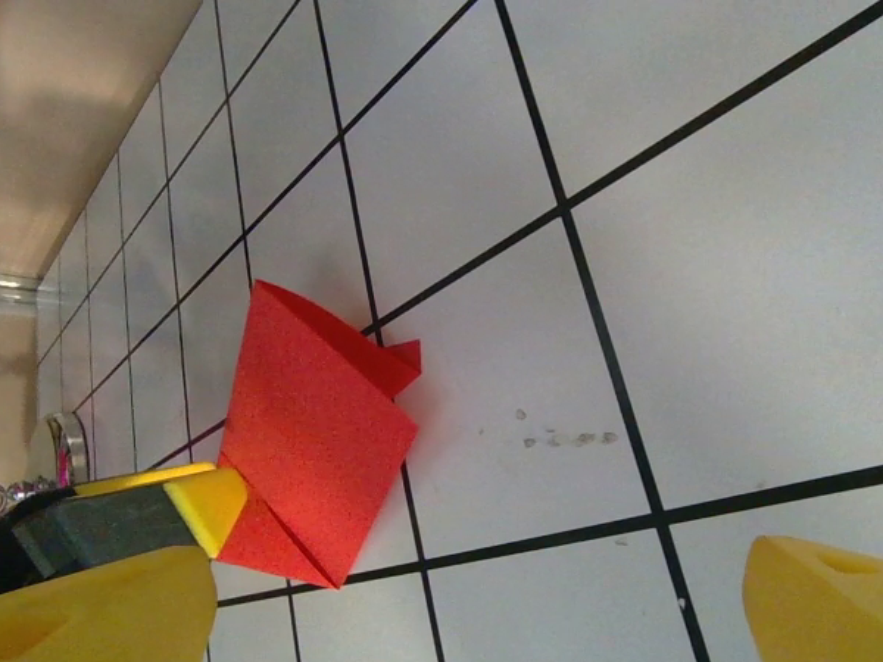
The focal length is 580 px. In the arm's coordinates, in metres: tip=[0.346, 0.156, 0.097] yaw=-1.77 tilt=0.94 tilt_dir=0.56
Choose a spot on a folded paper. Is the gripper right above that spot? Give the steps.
Folded paper: pixel (315, 434)
Going straight down, the gripper lands at: (695, 522)
Gap right in the image ≈ -0.147 m
Gap up in the image ≈ 0.027 m
Image right, in the arm's axes = (cos(yaw), sin(yaw)) = (cos(-1.77), sin(-1.77)) = (-0.198, -0.980)
Image up, in the arm's axes = (-sin(yaw), cos(yaw)) = (0.980, -0.198)
Move = gap right × image right + gap up × image up = -0.147 × (-0.198, -0.980) + 0.027 × (0.980, -0.198) = (0.056, 0.139) m
Target = tip + move = (0.346, 0.156) + (0.056, 0.139) = (0.402, 0.295) m
Distance to move = √(0.056² + 0.139²) = 0.150 m
Lined up (within 0.02 m)? 0.150 ≥ 0.02, so no
